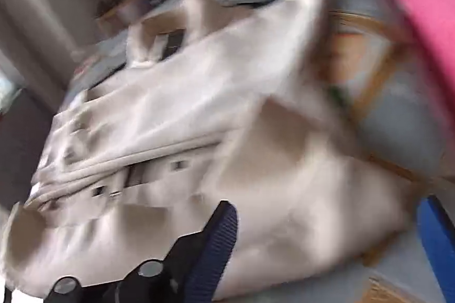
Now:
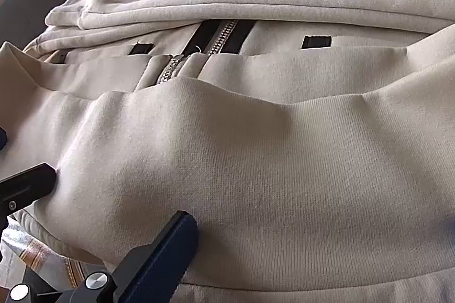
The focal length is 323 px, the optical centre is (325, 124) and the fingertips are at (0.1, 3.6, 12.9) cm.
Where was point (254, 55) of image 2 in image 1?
[151, 182]
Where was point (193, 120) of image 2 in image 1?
[125, 225]
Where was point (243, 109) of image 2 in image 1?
[145, 214]
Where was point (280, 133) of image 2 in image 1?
[161, 222]
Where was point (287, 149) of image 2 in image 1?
[165, 230]
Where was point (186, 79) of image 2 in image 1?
[122, 204]
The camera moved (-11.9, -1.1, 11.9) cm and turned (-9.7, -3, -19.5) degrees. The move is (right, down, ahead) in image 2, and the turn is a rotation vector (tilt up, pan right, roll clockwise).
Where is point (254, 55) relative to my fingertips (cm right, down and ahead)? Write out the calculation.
Same point in image 1: (151, 182)
Lens distortion: too large to triangulate
Depth ≈ 18.0 cm
Right of the camera ≈ -4.1 cm
Down from the camera ≈ -4.0 cm
Offset = (right, down, depth) − fingertips = (-4.1, -4.0, 18.0) − (0.1, 3.6, 12.9) = (-4.2, -7.6, 5.1) cm
If I closed now, would that point be between the fingertips? no
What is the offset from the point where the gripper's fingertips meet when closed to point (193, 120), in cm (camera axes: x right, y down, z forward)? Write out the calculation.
Same point in image 1: (125, 225)
Lens distortion: too large to triangulate
Depth ≈ 12.3 cm
Right of the camera ≈ -5.3 cm
Down from the camera ≈ -0.2 cm
Offset = (right, down, depth) − fingertips = (-5.3, -0.2, 12.3) − (0.1, 3.6, 12.9) = (-5.4, -3.8, -0.6) cm
If I closed now, would that point be between the fingertips? no
